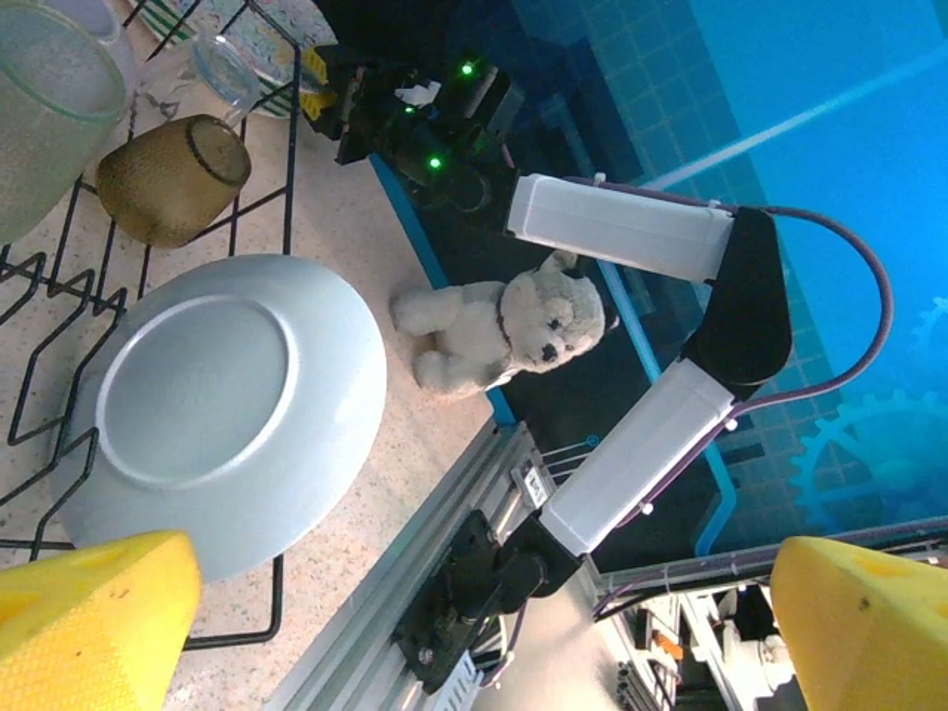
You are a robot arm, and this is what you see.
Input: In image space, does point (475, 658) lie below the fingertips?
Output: Yes.
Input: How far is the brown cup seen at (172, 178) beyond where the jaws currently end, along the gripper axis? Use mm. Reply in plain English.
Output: In the gripper's forward direction, the gap from the tips to the brown cup seen at (172, 178) measures 301 mm.
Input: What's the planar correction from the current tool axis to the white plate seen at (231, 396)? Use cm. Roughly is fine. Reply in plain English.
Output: Aligning the claw with the white plate seen at (231, 396) in the end effector's frame takes 13 cm to the left and 8 cm down.
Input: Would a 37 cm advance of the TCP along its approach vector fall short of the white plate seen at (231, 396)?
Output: no
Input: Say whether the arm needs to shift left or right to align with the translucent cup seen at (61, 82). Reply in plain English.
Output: To center on the translucent cup seen at (61, 82), the arm must translate left.
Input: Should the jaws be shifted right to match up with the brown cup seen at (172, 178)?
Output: no
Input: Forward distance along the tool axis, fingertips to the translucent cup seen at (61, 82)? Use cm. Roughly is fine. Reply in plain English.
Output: The axial distance from the jaws to the translucent cup seen at (61, 82) is 21 cm.
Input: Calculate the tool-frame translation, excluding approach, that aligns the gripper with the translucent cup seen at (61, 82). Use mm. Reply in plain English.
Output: Aligning the claw with the translucent cup seen at (61, 82) in gripper coordinates takes 190 mm to the left and 65 mm up.
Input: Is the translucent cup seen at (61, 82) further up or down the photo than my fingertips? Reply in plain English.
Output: The translucent cup seen at (61, 82) is further up in the photo.
